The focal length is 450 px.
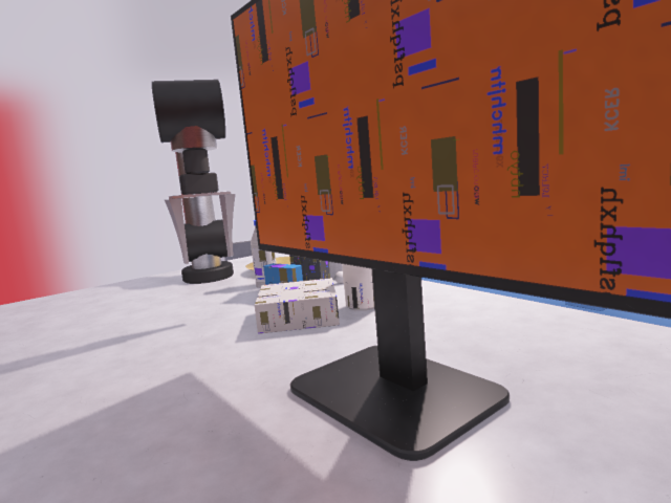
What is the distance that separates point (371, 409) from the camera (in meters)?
0.481

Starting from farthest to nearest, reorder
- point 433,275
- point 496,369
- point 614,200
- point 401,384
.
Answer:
1. point 496,369
2. point 401,384
3. point 433,275
4. point 614,200

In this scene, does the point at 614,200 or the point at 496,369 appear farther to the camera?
the point at 496,369

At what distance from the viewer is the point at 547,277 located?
0.351m

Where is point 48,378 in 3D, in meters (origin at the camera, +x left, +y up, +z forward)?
(0.423, -0.188, 0.665)

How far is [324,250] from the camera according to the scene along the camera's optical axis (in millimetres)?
582

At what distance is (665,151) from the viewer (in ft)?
0.911

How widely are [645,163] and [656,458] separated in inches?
10.26

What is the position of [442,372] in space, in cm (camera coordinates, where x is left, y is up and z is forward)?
(-13.1, -14.8, 55.0)

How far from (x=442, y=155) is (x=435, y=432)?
10.25 inches

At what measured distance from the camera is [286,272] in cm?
94.1

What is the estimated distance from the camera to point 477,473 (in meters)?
0.383

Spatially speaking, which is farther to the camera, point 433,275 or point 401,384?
point 401,384

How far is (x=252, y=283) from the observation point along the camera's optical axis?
1155 mm

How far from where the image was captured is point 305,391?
0.534 meters

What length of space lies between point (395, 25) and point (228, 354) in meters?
0.511

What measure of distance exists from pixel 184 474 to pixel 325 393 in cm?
17.3

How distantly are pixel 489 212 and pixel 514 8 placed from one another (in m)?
0.154

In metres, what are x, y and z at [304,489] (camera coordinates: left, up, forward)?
(0.026, -0.202, 0.382)

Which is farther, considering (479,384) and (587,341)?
(587,341)

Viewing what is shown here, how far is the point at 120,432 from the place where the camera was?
1.640 feet

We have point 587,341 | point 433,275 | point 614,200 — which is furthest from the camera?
point 587,341

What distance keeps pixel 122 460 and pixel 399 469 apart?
274 millimetres
